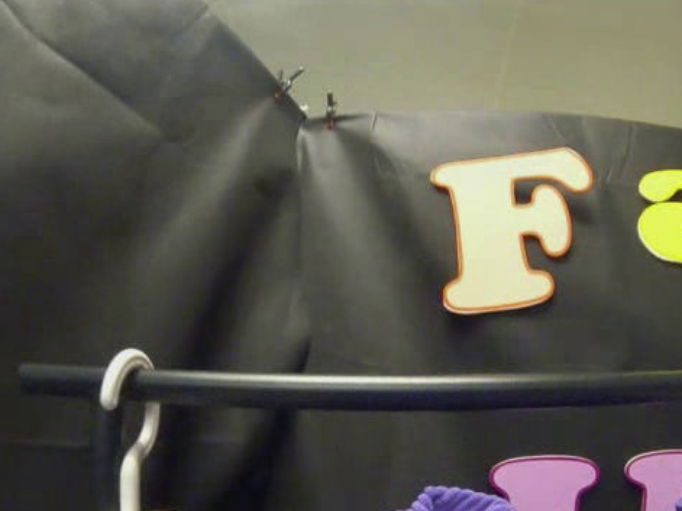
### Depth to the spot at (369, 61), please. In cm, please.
206.1 cm.

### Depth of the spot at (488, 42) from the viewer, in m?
1.844 m.

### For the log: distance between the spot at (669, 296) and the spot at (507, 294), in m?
0.257 m.

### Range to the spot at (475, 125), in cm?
87.4 cm.

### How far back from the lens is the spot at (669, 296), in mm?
562 mm.

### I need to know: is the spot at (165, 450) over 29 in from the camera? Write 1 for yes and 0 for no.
0

